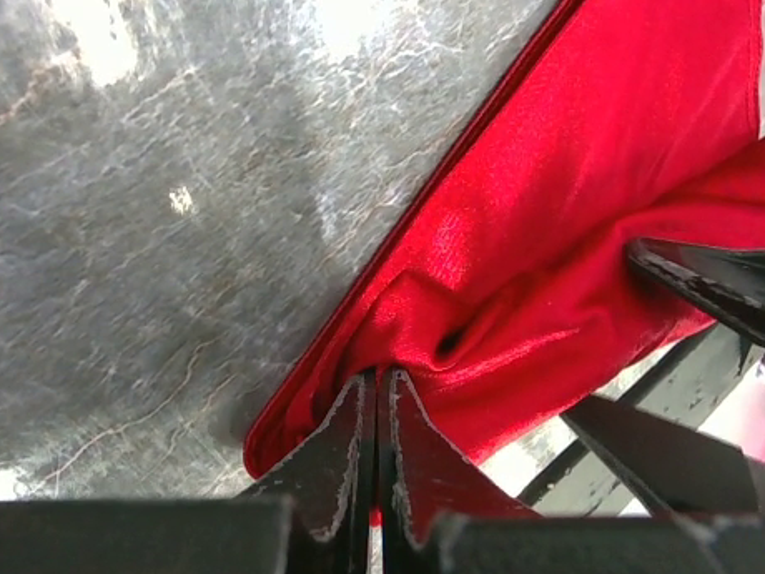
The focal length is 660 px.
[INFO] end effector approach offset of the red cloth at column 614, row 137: 6.7 cm.
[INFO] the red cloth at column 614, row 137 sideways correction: Right: 6.5 cm.
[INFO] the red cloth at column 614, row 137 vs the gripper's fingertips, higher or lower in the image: Higher.
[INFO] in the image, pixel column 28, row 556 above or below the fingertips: Below.
